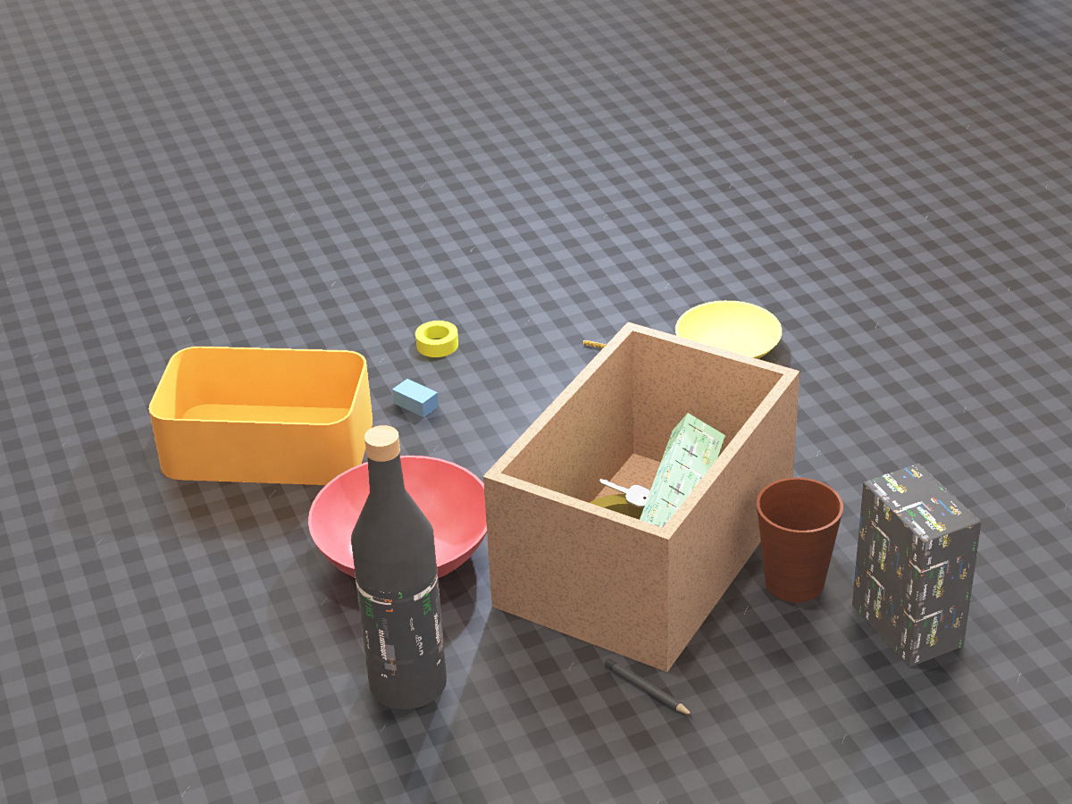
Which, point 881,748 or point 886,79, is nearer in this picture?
point 881,748

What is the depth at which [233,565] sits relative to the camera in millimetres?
1919

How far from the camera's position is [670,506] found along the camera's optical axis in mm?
1824

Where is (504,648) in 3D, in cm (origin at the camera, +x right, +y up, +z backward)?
(-3.2, -24.4, -180.3)

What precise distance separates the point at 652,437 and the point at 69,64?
1387 mm

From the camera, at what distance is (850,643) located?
1791 mm

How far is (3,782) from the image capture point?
1.684m

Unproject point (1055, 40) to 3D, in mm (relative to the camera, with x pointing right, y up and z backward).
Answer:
(818, 569, -2860)

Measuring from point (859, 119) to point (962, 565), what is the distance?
3.676 ft

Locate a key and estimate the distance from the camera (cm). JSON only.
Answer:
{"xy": [632, 493], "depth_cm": 189.9}

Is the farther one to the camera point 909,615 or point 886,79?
point 886,79

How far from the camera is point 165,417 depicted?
2065 mm

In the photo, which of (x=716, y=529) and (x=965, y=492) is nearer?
(x=716, y=529)

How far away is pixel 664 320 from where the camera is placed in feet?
7.426

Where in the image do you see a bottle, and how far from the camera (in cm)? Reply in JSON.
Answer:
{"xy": [397, 584], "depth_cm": 164.6}

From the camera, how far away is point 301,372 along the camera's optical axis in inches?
82.98

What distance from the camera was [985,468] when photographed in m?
2.005

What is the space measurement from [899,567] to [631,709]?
0.288 metres

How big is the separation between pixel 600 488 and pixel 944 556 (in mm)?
432
